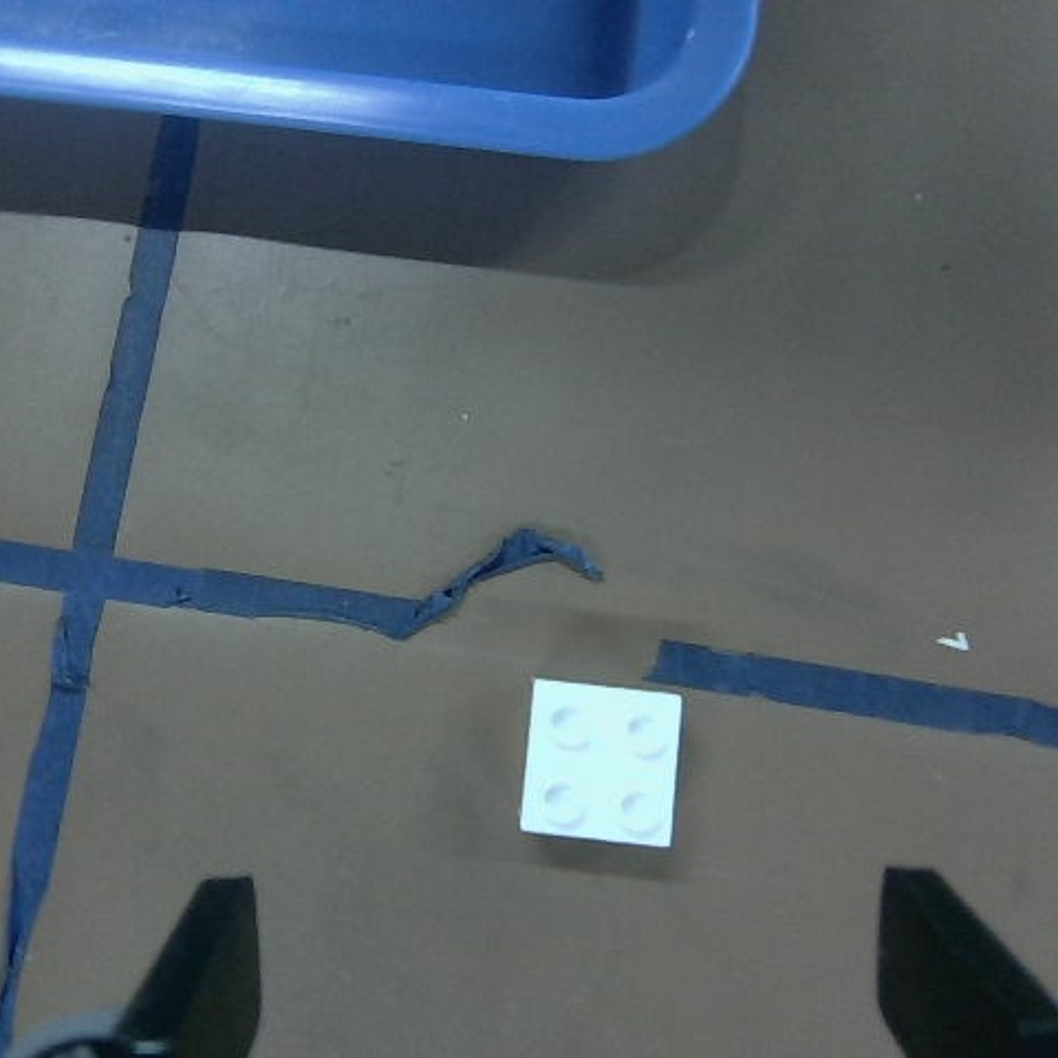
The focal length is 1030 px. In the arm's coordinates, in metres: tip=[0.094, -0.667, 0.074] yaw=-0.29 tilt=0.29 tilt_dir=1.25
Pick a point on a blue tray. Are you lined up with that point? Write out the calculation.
Blue tray: at (563, 78)
Going straight down, the gripper lands at: (539, 839)
Error right in the picture ≈ 0.011 m
Error up in the picture ≈ 0.185 m
Picture right, in the arm's axes = (cos(yaw), sin(yaw)) = (cos(-0.29), sin(-0.29)) = (0.958, -0.286)
Picture up, in the arm's axes = (-sin(yaw), cos(yaw)) = (0.286, 0.958)
Move = error right × picture right + error up × picture up = 0.011 × (0.958, -0.286) + 0.185 × (0.286, 0.958) = (0.063, 0.174) m
Target = tip + move = (0.094, -0.667) + (0.063, 0.174) = (0.157, -0.493) m
Distance to move = √(0.063² + 0.174²) = 0.185 m
Lined up (within 0.02 m)? 0.185 ≥ 0.02, so no
